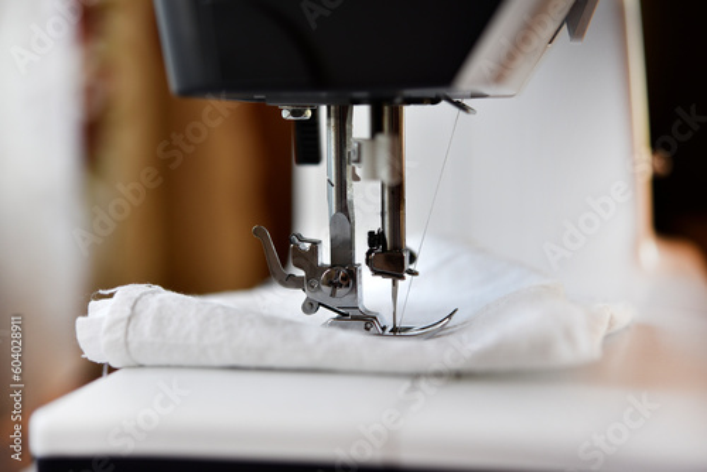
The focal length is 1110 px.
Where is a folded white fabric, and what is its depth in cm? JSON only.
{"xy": [293, 338], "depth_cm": 29.3}
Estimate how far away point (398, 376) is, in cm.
28.7
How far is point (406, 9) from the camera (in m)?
0.28
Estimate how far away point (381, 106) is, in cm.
30.6
